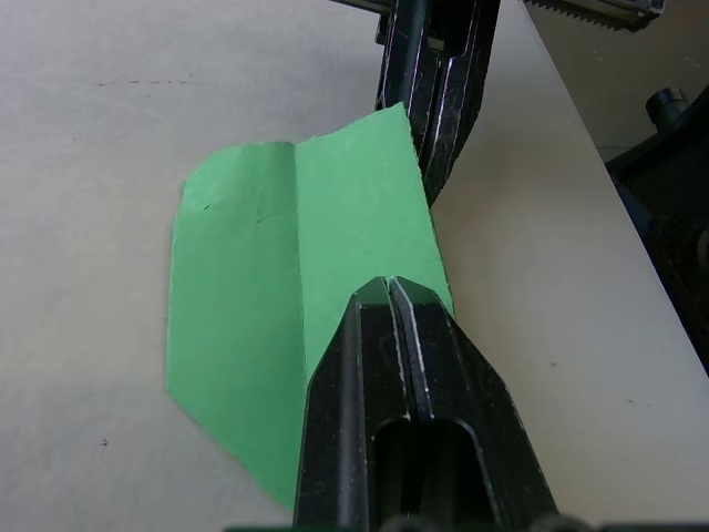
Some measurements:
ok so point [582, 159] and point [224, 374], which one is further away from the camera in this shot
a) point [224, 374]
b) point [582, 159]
b
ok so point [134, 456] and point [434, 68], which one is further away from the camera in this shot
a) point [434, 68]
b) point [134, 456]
a
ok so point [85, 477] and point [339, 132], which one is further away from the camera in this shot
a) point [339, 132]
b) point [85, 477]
a
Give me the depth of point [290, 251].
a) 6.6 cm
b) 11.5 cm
b
